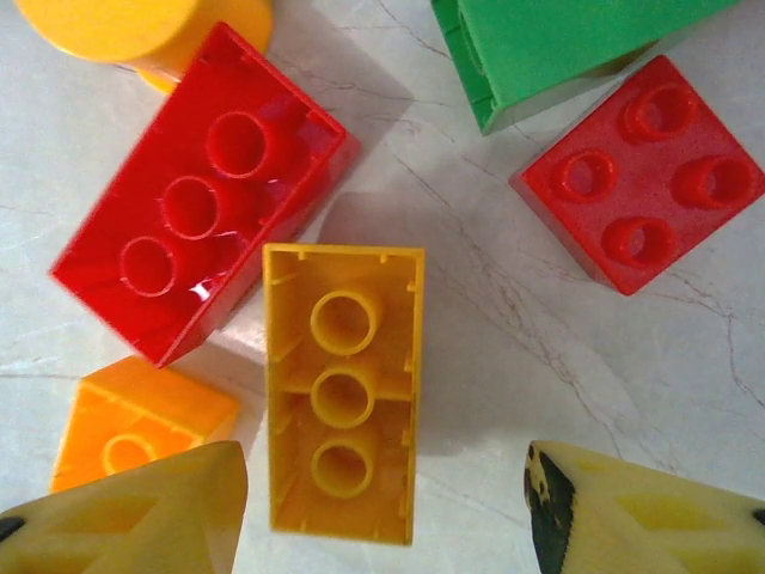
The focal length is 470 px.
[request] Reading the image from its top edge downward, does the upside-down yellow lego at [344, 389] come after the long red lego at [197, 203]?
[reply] yes
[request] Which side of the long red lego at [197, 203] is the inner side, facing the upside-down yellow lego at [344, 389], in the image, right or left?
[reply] right
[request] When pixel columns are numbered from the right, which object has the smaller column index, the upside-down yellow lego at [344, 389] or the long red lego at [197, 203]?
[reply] the upside-down yellow lego
